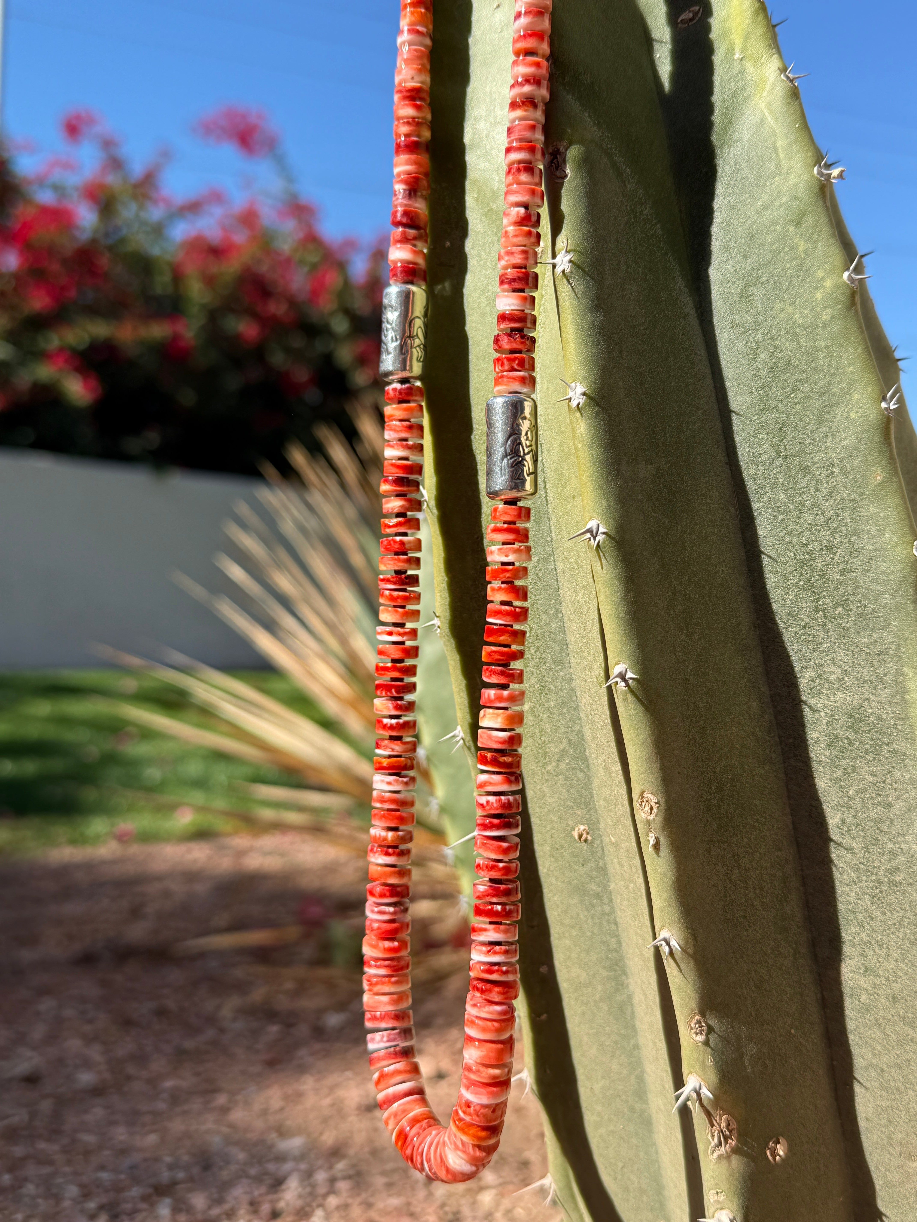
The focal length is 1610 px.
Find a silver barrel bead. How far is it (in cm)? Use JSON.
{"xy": [511, 447], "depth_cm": 32.1}
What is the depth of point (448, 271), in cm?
35.5
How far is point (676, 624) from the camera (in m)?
0.316
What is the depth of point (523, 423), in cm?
32.1
